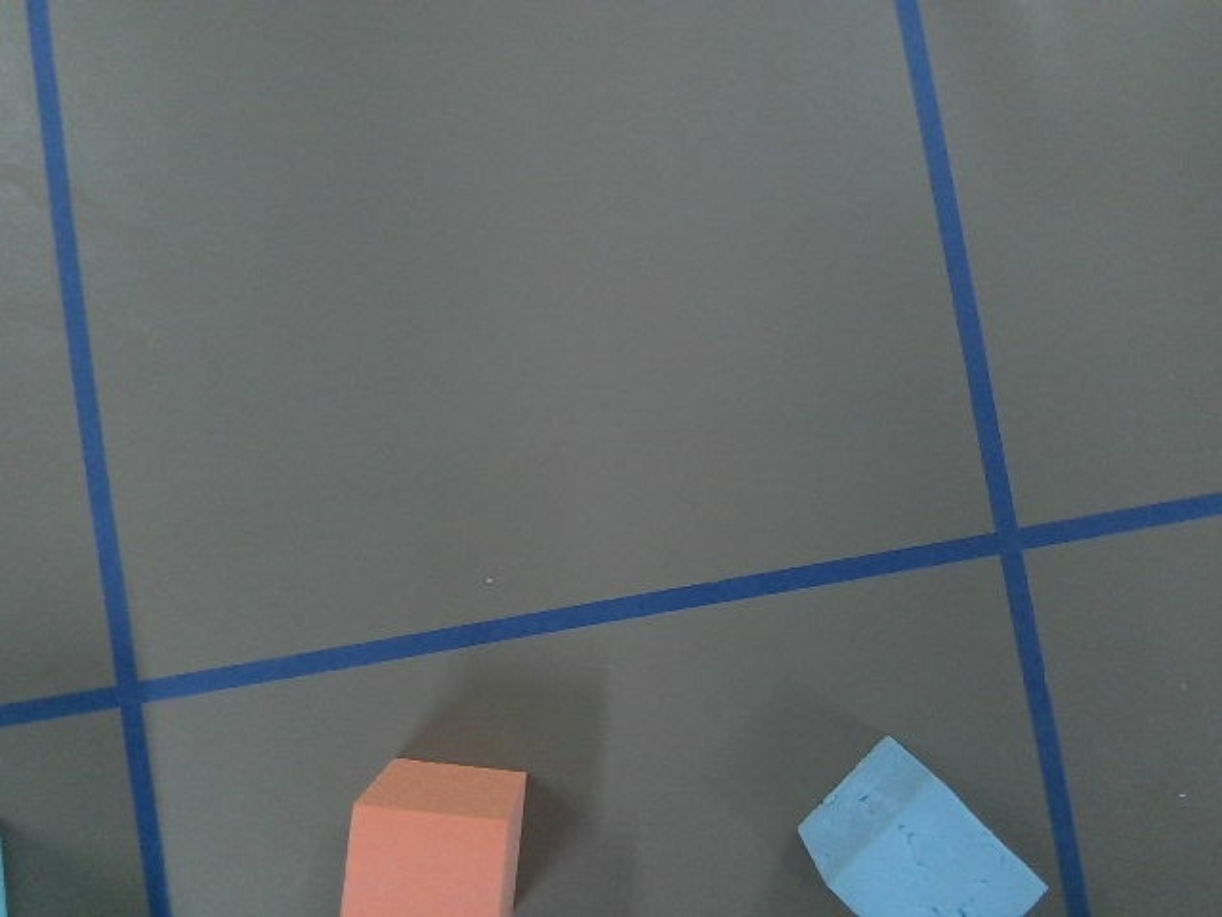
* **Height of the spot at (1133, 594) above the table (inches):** 0.0
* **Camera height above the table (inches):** 15.8
